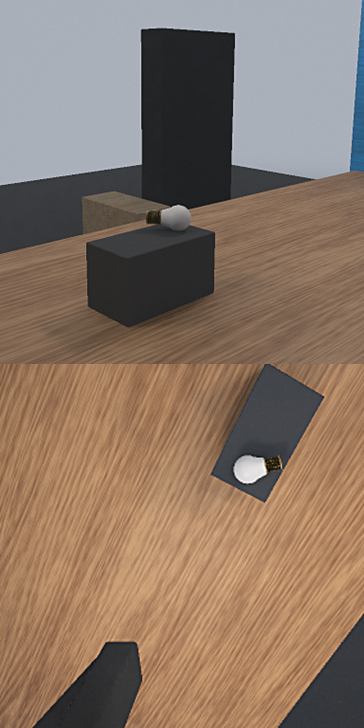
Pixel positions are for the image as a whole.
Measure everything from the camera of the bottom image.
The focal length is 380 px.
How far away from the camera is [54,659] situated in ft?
1.72

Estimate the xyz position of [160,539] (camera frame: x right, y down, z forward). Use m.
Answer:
(-0.021, -0.007, 0.438)

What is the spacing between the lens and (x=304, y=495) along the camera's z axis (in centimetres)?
38.9

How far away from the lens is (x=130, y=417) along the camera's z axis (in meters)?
0.39

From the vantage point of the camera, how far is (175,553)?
1.445 feet

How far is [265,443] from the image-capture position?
1.049 feet

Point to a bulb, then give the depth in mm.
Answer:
(255, 468), 309 mm

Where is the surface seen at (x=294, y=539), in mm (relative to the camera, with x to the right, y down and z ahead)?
(125, -6, 410)

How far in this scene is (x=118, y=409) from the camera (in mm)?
392

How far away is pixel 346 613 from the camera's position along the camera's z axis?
433 mm

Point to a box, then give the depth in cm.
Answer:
(268, 428), 31.5 cm

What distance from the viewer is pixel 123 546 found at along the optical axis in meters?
0.45
